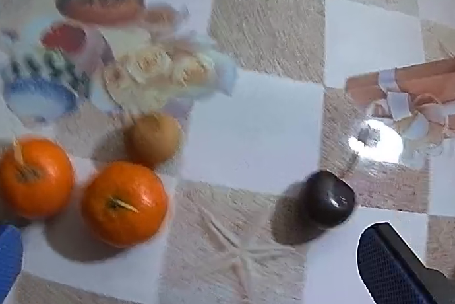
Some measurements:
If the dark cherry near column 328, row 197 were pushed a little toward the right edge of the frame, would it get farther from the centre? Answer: Yes.
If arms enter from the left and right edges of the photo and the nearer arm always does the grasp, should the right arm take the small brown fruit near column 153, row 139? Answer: No.
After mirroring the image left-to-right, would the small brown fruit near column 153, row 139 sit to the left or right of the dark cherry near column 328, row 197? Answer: Right.
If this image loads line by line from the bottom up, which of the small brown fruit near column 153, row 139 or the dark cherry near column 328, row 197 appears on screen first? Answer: The dark cherry.
